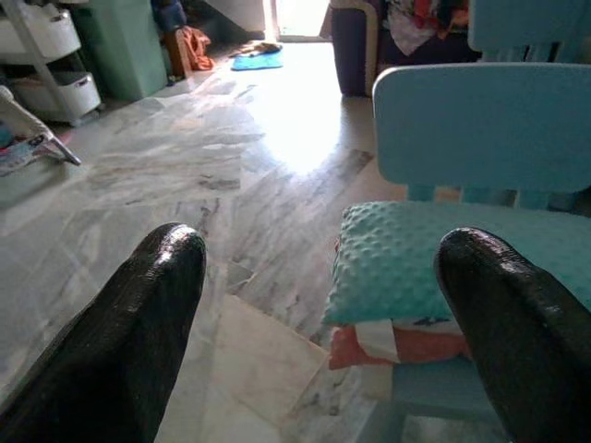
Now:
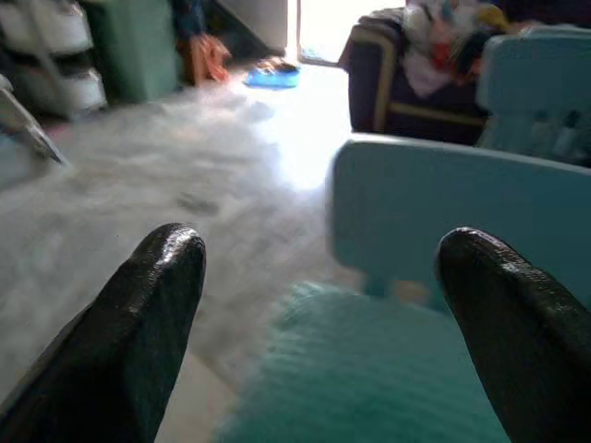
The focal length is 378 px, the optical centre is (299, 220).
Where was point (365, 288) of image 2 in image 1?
[409, 197]
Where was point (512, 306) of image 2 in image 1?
on the gripper
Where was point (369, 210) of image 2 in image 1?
[409, 129]
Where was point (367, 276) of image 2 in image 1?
[410, 188]
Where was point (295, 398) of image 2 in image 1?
[382, 274]
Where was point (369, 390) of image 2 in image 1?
hidden
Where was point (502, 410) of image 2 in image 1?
on the gripper
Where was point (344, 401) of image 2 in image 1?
[421, 268]
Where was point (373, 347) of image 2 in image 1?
[433, 230]
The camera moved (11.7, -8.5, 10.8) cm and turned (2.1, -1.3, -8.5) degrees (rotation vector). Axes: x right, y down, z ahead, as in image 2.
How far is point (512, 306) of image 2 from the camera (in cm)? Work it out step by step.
Match in image 1: it moves with the camera, so can't triangulate
Depth ≈ 7.2 cm
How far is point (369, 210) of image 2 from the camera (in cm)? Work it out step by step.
Match in image 1: (409, 129)
Lens distortion: small
Corrected for the turn = (409, 129) rotated by (-2.1, 1.3, 8.5) degrees = (429, 161)
Parallax in x = 429 − 369 = 60 px
Pixels from centre = 429 − 299 = 130 px
Depth = (focal length × move right − pixels from centre × move ahead) / parallax = (378 × 11.7 − 130 × 10.8) / 60 = (4422.6 − 1404) / 60 = 3018.6 / 60 = 50.3 cm
